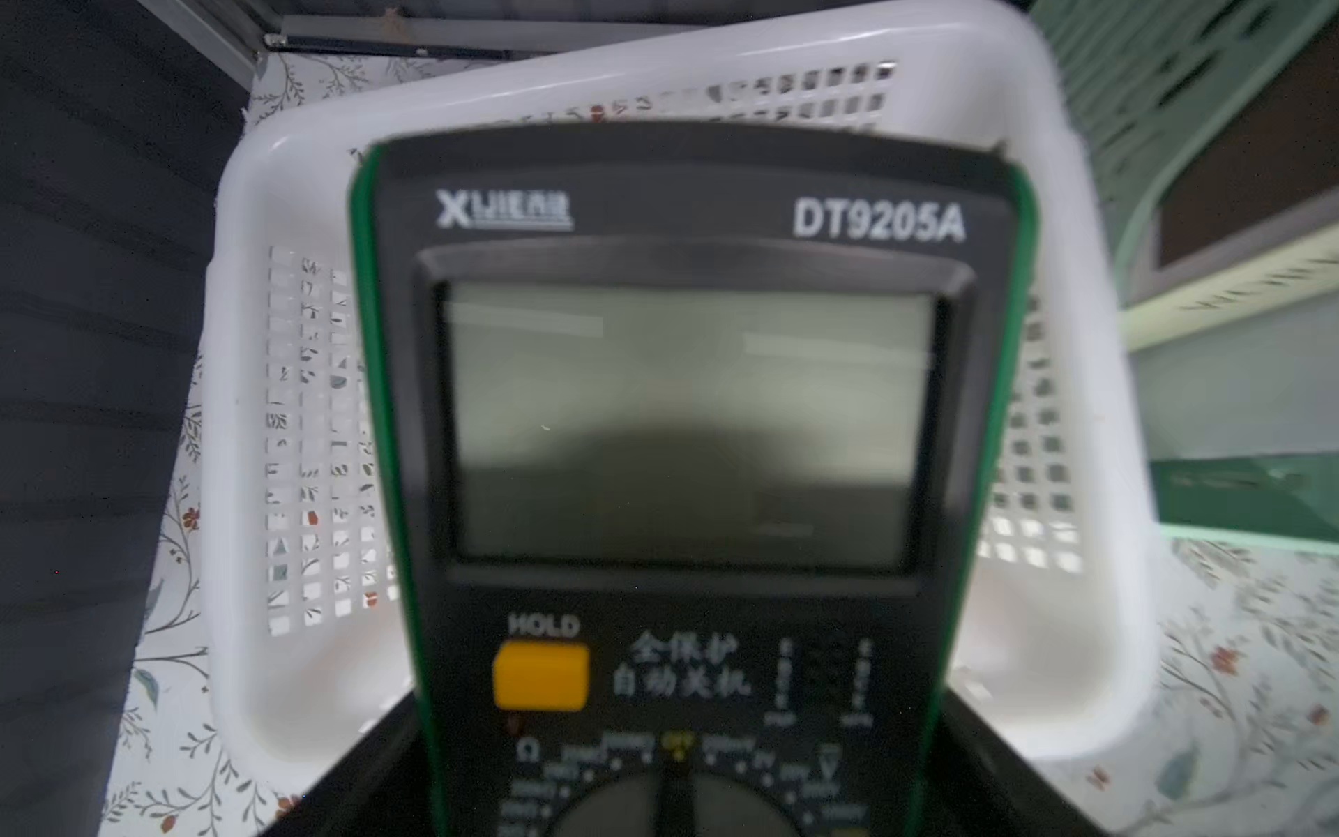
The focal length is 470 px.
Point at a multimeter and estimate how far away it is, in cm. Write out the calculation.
Position in the image: (690, 329)
Edges: (382, 479), (990, 479)
Span in pixels = 990 − 382 = 608 px
Real span ≈ 7.9 cm
Distance from the camera = focal length × real span ÷ span in pixels = 470 × 7.9 ÷ 608 = 6.1 cm
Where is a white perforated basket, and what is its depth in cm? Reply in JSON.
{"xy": [941, 71], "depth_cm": 19.6}
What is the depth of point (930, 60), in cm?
19.3
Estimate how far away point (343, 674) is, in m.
0.208
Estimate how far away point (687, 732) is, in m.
0.065
